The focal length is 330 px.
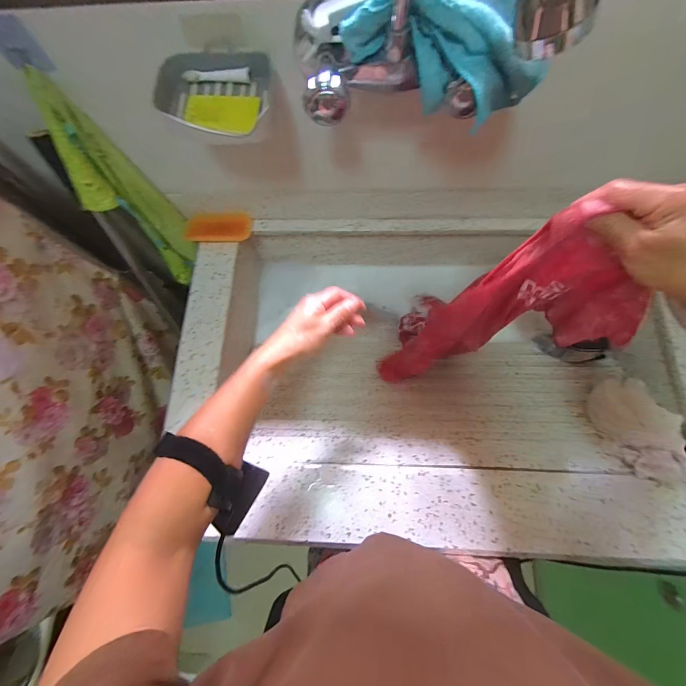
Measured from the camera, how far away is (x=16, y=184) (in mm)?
525

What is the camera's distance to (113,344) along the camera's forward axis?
1.940 ft

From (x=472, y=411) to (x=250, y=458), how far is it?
401 millimetres

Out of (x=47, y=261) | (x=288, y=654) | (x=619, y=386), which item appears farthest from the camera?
(x=619, y=386)

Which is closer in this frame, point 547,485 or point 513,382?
point 547,485

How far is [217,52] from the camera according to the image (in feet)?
1.216

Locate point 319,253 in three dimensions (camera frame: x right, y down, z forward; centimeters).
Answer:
(-5.3, -20.6, 75.5)

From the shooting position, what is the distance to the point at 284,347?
35.5cm

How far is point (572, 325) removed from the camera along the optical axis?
1.395 feet

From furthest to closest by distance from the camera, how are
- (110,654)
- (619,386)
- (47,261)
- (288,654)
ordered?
(619,386), (47,261), (288,654), (110,654)

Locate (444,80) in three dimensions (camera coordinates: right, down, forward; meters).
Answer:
(0.100, -0.259, 0.323)

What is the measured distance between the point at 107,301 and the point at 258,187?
0.334 m

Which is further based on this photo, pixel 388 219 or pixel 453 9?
pixel 388 219

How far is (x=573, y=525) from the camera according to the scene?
0.469 meters

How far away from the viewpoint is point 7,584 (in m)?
0.419

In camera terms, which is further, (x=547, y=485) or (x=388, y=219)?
(x=388, y=219)

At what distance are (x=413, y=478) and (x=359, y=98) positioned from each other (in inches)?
21.16

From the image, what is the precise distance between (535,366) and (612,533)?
30.0 centimetres

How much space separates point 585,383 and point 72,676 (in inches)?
29.54

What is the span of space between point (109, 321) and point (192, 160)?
0.315 m

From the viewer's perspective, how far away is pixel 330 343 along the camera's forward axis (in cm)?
73.4

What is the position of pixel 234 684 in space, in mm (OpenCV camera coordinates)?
(-75, 236, 226)

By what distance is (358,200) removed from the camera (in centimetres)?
59.4
